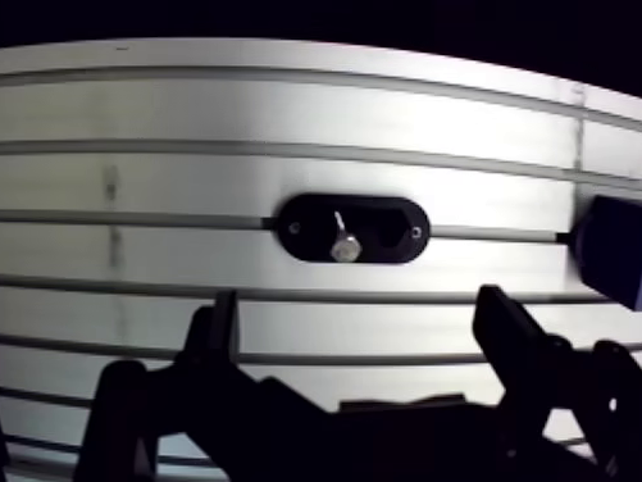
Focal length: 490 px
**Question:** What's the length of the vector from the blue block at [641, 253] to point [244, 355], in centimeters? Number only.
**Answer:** 30

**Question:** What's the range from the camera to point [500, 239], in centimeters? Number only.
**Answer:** 36

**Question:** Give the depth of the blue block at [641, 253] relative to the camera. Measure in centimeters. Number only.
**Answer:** 30

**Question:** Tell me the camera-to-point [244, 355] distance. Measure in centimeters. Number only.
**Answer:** 36

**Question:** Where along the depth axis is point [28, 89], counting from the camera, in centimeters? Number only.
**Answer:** 29

